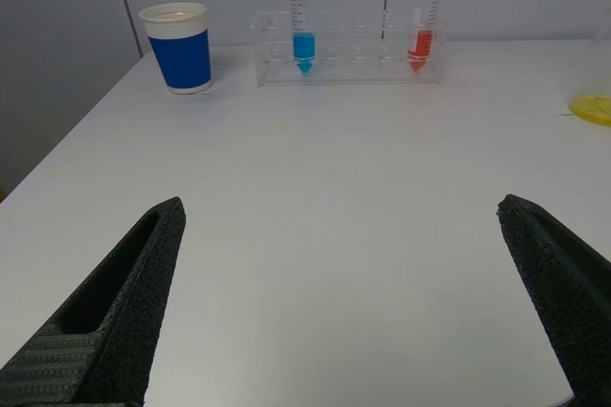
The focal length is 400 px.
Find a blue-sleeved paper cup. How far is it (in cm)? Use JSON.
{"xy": [174, 20], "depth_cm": 44.3}
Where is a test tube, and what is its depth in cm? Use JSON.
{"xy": [303, 41], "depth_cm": 50.8}
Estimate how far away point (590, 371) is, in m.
0.08
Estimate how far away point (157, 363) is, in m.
0.23
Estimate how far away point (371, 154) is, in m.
0.39
